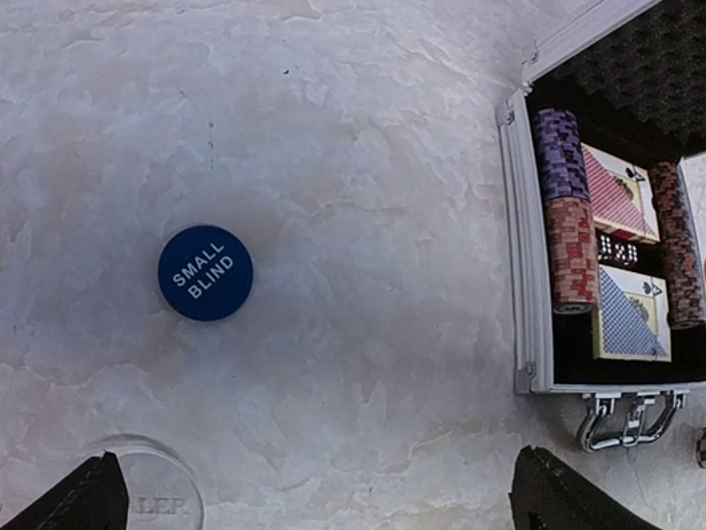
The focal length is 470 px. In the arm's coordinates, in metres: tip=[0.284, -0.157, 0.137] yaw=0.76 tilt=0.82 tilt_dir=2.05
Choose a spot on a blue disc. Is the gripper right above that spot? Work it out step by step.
Blue disc: pixel (206, 273)
Going straight down, the gripper lands at: (237, 442)
Offset right in the picture ≈ -0.018 m
Offset up in the picture ≈ 0.083 m
Picture right, in the arm's axes = (cos(yaw), sin(yaw)) = (cos(0.76), sin(0.76)) = (0.725, 0.689)
Picture up, in the arm's axes = (-sin(yaw), cos(yaw)) = (-0.689, 0.725)
Move = offset right * picture right + offset up * picture up = -0.018 * (0.725, 0.689) + 0.083 * (-0.689, 0.725) = (-0.070, 0.048) m
Target = tip + move = (0.284, -0.157) + (-0.070, 0.048) = (0.214, -0.109) m
Distance to move = sqrt((-0.070)^2 + 0.048^2) = 0.085 m
Lined up (within 0.02 m)? 0.085 >= 0.02, so no
